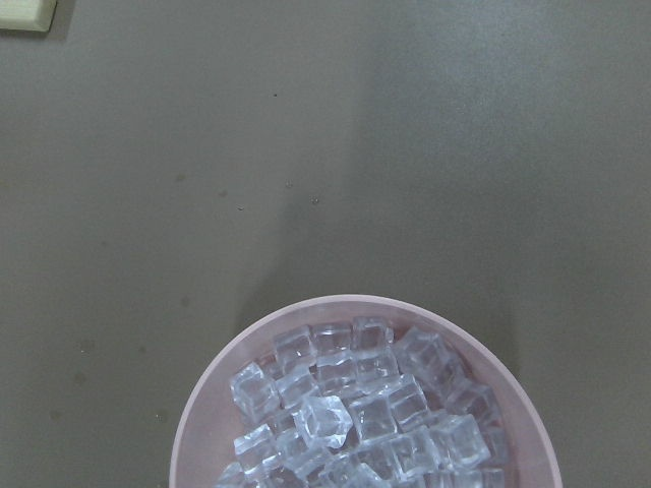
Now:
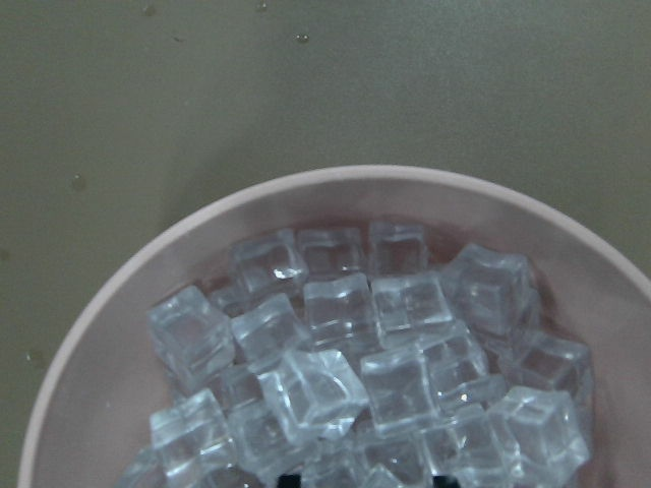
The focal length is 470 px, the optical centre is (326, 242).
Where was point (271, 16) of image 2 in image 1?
[295, 190]
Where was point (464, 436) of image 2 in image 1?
[415, 445]
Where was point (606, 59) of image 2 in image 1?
[509, 196]
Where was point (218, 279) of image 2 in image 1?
[269, 358]
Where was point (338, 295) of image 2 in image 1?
[336, 363]
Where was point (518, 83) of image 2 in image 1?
[453, 217]
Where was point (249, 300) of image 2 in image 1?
[285, 368]
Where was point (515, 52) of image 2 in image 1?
[448, 197]
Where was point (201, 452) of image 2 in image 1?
[263, 461]
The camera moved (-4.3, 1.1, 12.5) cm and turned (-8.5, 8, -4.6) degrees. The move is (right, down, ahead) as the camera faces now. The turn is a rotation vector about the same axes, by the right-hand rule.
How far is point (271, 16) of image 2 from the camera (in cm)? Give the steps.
In image 1: (295, 190)
Lens distortion: small
Corrected for the turn = (295, 190) rotated by (8.5, -8, 4.6) degrees = (234, 111)
Disparity in y = 111 - 16 = 95 px
Pixels from centre = 111 - 242 = -131 px
Depth = (focal length * move down - pixels from centre * move ahead) / disparity = (470 * 1.1 - (-131) * 12.5) / 95 = (517 - (-1637.5)) / 95 = 2154.5 / 95 = 22.7 cm
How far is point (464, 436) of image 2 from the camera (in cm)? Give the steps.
In image 1: (415, 445)
Lens distortion: small
Corrected for the turn = (415, 445) rotated by (8.5, -8, 4.6) degrees = (333, 368)
Disparity in x = 333 - 464 = -131 px
Pixels from centre = 333 - 326 = 7 px
Depth = (focal length * move right - pixels from centre * move ahead) / disparity = (470 * (-4.3) - 7 * 12.5) / (-131) = (-2021 - 87.5) / (-131) = -2108.5 / (-131) = 16.1 cm
